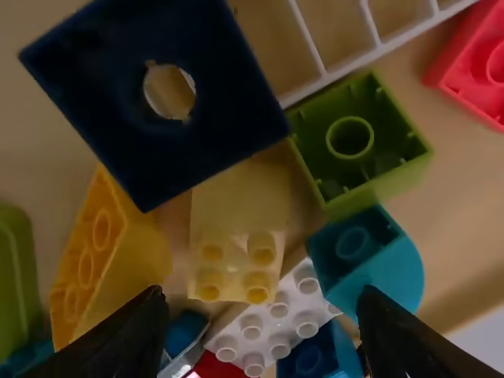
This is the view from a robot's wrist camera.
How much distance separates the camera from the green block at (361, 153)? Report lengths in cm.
Approximately 8.6 cm.
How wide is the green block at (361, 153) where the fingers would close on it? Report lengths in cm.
Approximately 3.2 cm.
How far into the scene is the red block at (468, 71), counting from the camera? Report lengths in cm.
Approximately 9.1 cm.
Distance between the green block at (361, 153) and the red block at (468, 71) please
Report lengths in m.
Approximately 0.043 m.
